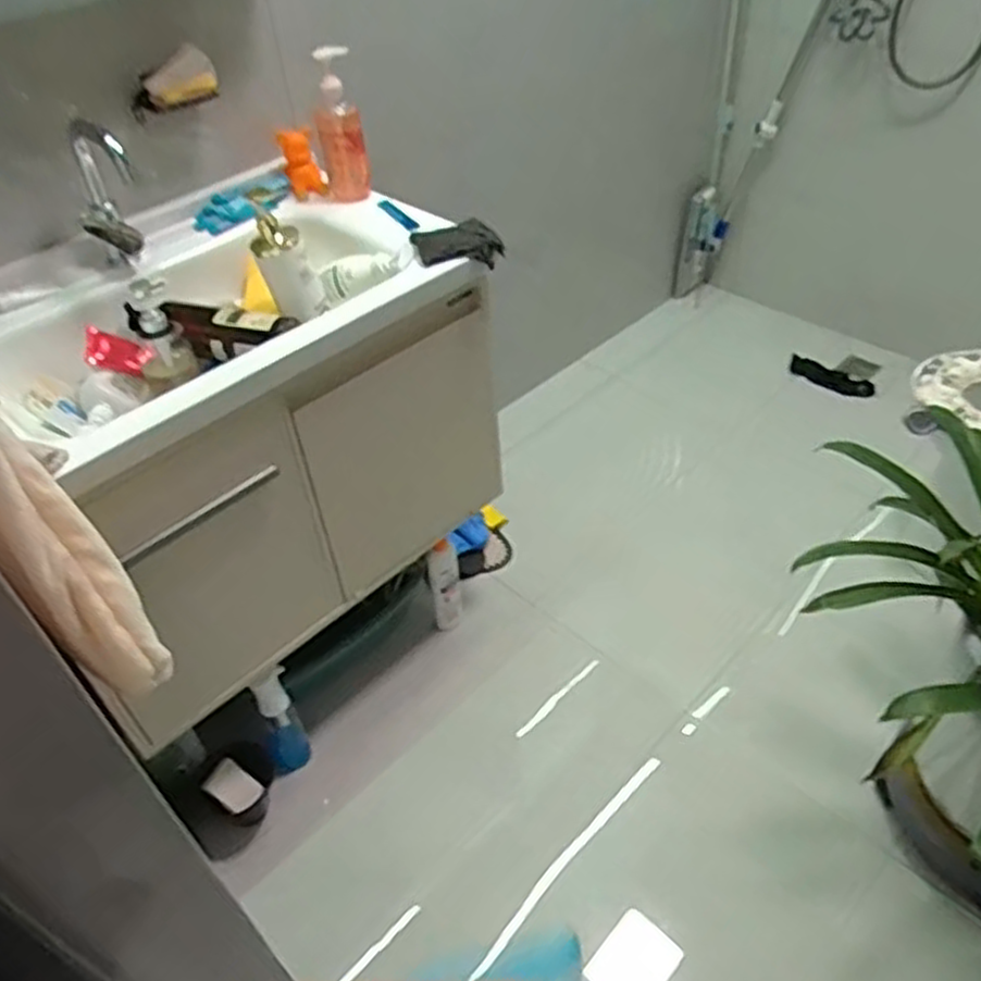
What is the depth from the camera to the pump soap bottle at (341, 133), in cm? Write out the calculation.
Edge pixels: (323, 46), (353, 202)
Physical size parallel to the image plane ≈ 26.9 cm
Size in the image = √((353 - 323)² + (202 - 46)²) = 159 px
Focal length ≈ 810 px
Distance = focal length · physical size / size in the image = 810 · 26.9 / 159 = 137.0 cm
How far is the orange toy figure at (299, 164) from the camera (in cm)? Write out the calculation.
Edge pixels: (286, 128), (308, 198)
Physical size parallel to the image plane ≈ 13.1 cm
Size in the image = √((308 - 286)² + (198 - 128)²) = 73 px
Distance = focal length · physical size / size in the image = 810 · 13.1 / 73 = 145.4 cm
